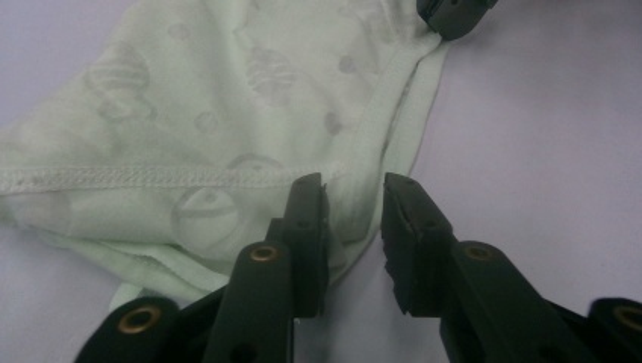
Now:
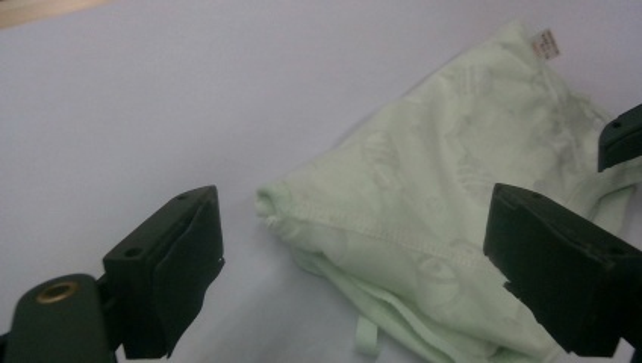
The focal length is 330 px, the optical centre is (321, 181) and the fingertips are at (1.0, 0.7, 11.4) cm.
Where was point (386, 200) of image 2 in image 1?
[123, 135]
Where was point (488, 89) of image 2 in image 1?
out of view
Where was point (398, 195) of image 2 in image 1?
[146, 124]
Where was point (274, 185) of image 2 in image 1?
out of view
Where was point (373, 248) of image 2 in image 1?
[107, 202]
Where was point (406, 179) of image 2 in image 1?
[160, 99]
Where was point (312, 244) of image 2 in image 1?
[19, 220]
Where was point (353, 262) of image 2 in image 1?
[85, 226]
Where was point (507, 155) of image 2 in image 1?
[307, 36]
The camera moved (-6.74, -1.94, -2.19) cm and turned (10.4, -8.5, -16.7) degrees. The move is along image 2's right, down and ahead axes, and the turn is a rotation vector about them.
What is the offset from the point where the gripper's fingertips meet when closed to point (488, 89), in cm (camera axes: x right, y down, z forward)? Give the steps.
Match in image 1: out of view, so can't triangulate
Estimated depth ≈ 21.2 cm
Right of the camera = (x − centre x) × depth / focal length = (488 − 321) × 21.2 / 330 = 10.7 cm
Down from the camera = (y − centre y) × depth / focal length = (89 − 181) × 21.2 / 330 = -5.9 cm
From the fingertips = (right, down, depth) − fingertips = (10.7, -5.9, 21.2) − (1.0, 0.7, 11.4) = (9.7, -6.6, 9.8) cm
Between the fingers? no
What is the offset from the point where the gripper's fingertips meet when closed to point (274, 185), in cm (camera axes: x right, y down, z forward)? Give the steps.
Match in image 1: out of view, so can't triangulate
Estimated depth ≈ 14.6 cm
Right of the camera = (x − centre x) × depth / focal length = (274 − 321) × 14.6 / 330 = -2.1 cm
Down from the camera = (y − centre y) × depth / focal length = (185 − 181) × 14.6 / 330 = 0.2 cm
From the fingertips = (right, down, depth) − fingertips = (-2.1, 0.2, 14.6) − (1.0, 0.7, 11.4) = (-3.1, -0.5, 3.2) cm
Between the fingers? no
